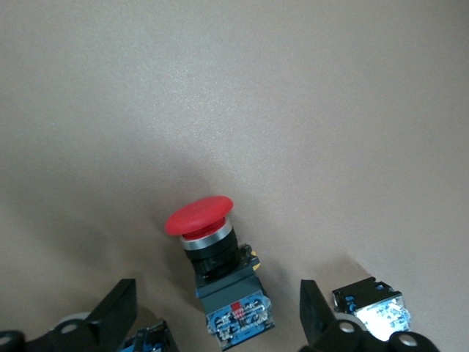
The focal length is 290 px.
- Can you tell me the distance from the gripper's fingers to the red button (cm)?
- 4.8 cm
